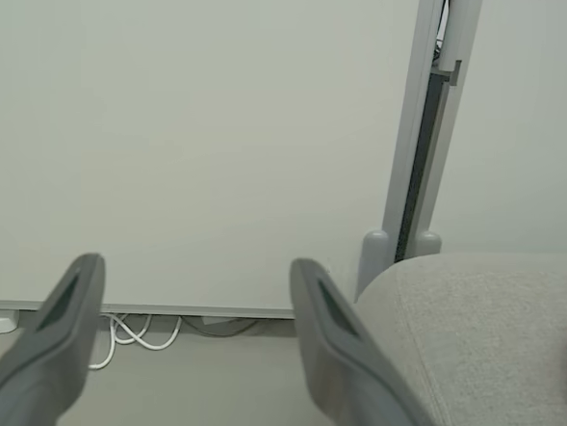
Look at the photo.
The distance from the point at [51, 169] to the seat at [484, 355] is 0.647 metres.
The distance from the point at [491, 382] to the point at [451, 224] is 0.487 metres.
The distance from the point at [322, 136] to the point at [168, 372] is 0.474 metres.
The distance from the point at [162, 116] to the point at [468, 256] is 0.450 metres.
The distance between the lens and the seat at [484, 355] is 0.368 metres.
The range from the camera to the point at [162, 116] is 0.690 metres.
